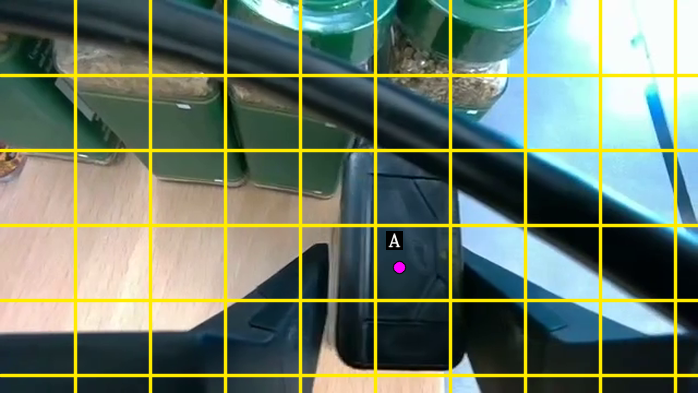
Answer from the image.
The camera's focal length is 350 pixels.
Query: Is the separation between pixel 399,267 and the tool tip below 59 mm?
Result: yes
